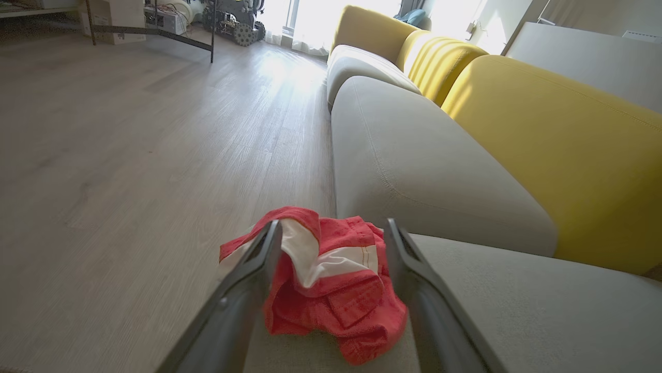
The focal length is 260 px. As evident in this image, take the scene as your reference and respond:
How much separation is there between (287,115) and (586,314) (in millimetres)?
1522

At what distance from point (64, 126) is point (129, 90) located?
17.42 inches

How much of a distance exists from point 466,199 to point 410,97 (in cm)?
82.1

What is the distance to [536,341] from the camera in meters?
0.326

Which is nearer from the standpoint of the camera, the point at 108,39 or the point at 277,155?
the point at 277,155

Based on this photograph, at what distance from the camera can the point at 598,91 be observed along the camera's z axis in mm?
755

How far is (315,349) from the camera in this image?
241 mm

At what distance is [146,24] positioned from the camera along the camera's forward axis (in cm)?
193.2

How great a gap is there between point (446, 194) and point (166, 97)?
4.742 feet

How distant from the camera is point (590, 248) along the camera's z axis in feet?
2.040

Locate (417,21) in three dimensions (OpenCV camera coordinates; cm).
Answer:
(97.0, -182.0, 282.6)

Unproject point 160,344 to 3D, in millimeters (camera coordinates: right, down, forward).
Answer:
(-343, 321, 513)

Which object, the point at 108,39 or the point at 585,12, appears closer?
the point at 585,12

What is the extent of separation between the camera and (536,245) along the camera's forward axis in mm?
632

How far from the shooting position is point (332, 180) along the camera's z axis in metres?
1.173

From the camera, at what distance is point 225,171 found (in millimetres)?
1003

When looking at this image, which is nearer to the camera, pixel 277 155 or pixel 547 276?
pixel 547 276
